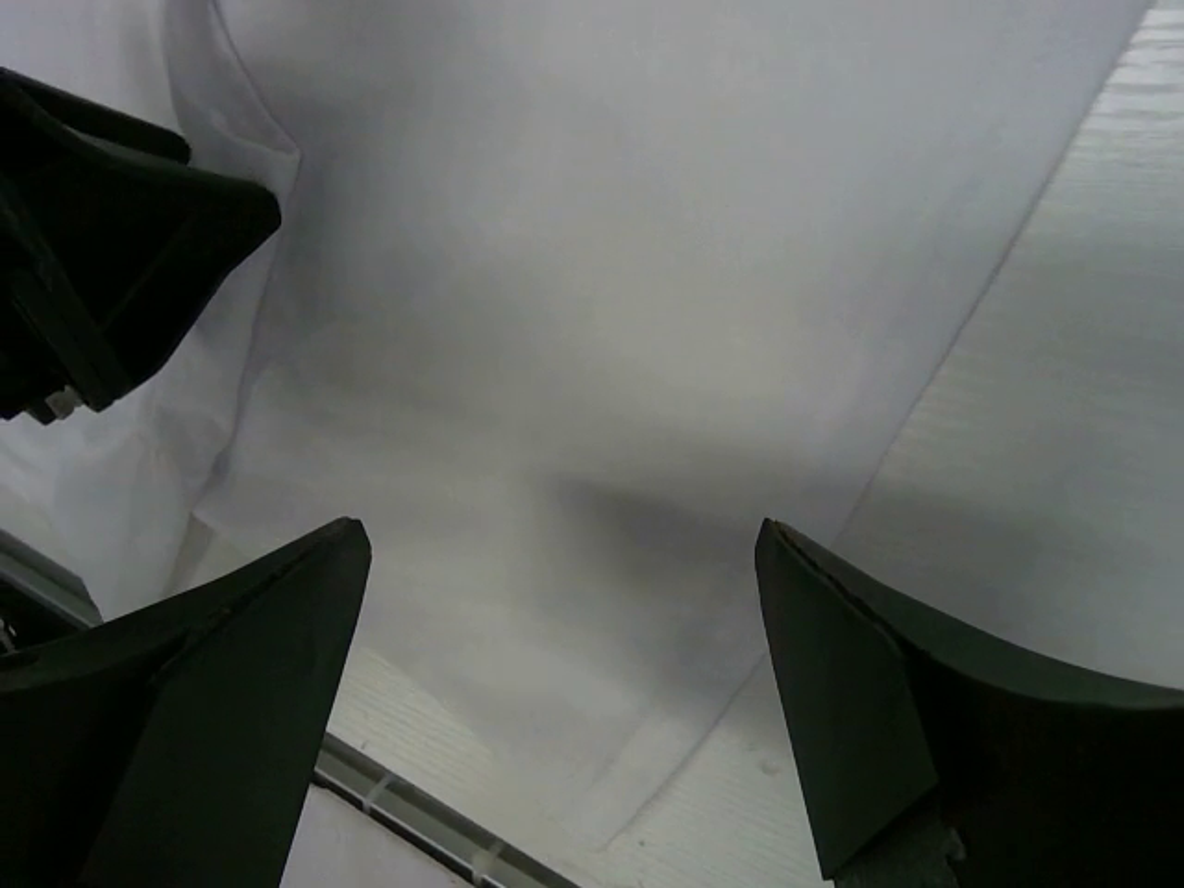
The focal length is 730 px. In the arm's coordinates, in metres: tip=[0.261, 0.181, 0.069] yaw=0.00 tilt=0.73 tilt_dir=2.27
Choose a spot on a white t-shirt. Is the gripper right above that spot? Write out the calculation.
White t-shirt: at (611, 370)
Where the gripper would land: (676, 454)
Error right in the image ≈ -0.020 m
Error up in the image ≈ 0.021 m
Image right, in the arm's axes = (cos(yaw), sin(yaw)) = (cos(0.00), sin(0.00)) = (1.000, 0.000)
Image up, in the arm's axes = (-sin(yaw), cos(yaw)) = (0.000, 1.000)
Move = error right × image right + error up × image up = -0.020 × (1.000, 0.000) + 0.021 × (0.000, 1.000) = (-0.020, 0.021) m
New position = tip + move = (0.261, 0.181) + (-0.020, 0.021) = (0.241, 0.202) m
Distance to move = √((-0.020)² + 0.021²) = 0.029 m
Lined up (within 0.02 m)? 0.029 ≥ 0.02, so no
